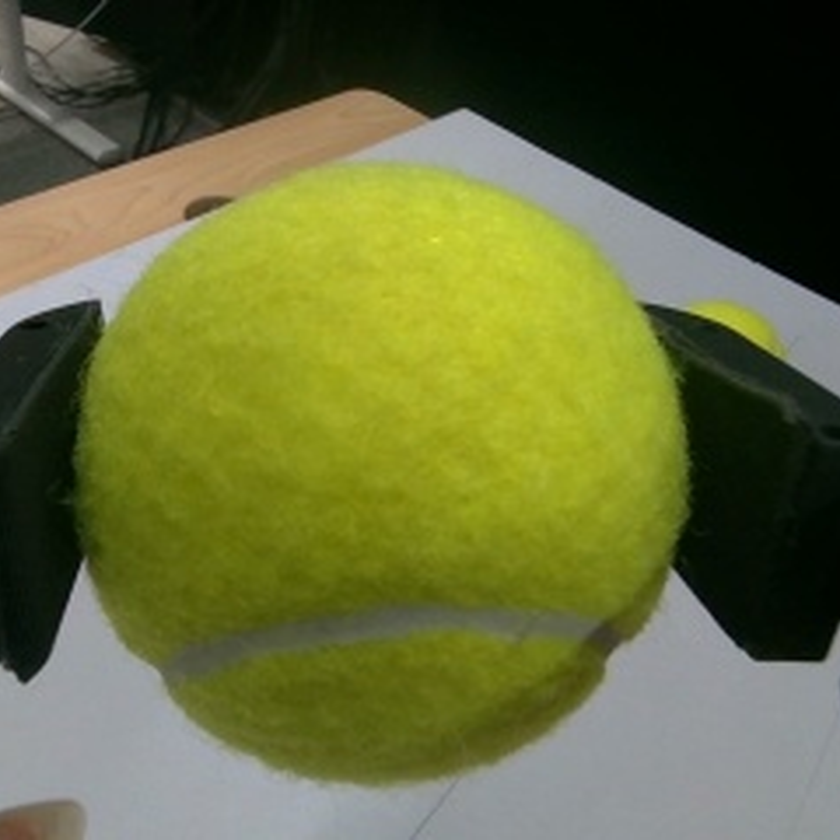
The real-world width of the fuzzy yellow-green tennis ball near x=379, y=460 is close to 5.3 cm.
In this image, the depth of the fuzzy yellow-green tennis ball near x=379, y=460 is roughly 5.2 cm.
